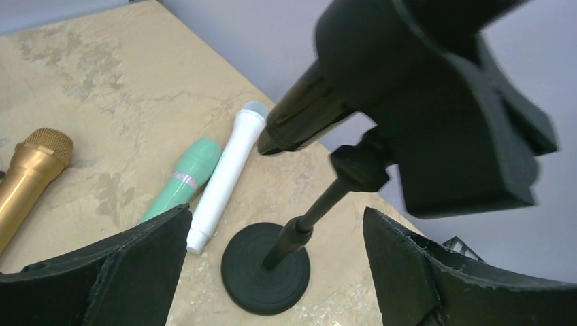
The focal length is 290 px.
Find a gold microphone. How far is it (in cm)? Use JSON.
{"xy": [41, 159], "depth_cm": 31.7}
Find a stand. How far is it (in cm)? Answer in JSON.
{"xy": [265, 266], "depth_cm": 33.9}
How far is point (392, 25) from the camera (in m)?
0.087
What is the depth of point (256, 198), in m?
0.407
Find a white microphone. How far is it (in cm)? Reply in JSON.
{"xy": [251, 115], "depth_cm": 42.2}
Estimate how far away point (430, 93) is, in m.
0.094
